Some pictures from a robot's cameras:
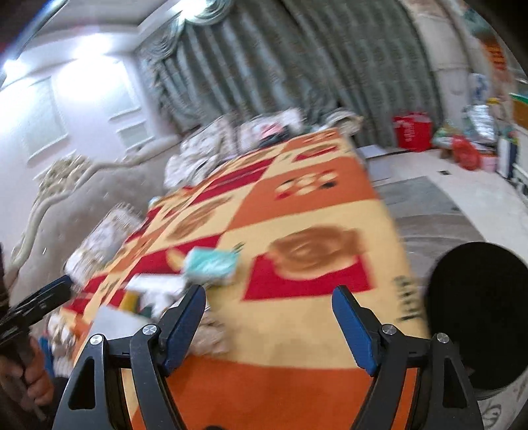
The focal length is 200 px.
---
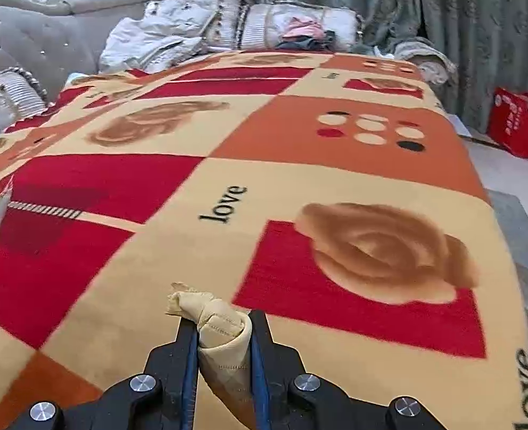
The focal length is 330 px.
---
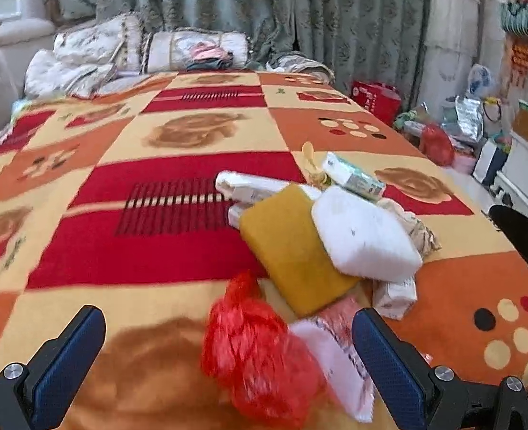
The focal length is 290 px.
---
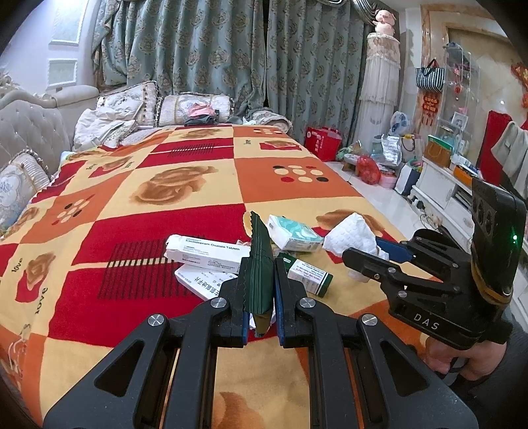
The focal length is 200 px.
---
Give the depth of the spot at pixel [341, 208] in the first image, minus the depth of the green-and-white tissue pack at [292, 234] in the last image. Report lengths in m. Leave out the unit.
0.07

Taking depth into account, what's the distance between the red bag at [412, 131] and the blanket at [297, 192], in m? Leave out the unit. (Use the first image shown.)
1.82

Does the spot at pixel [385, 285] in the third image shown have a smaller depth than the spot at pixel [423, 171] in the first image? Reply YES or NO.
YES

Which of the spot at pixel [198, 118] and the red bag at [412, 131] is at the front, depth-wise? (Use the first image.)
red bag at [412, 131]

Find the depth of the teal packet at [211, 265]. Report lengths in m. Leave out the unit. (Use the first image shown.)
0.28

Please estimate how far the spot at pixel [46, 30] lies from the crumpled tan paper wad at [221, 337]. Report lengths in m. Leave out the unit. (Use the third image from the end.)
1.67

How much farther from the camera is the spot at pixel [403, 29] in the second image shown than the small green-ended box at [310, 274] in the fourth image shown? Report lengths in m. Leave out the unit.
1.24

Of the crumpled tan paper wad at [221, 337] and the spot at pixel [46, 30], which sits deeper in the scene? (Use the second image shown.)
spot at pixel [46, 30]

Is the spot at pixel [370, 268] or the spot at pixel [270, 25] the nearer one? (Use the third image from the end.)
spot at pixel [370, 268]

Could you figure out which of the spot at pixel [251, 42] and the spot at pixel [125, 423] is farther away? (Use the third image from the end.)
spot at pixel [251, 42]

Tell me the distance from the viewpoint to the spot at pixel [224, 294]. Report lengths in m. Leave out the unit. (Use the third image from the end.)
0.20

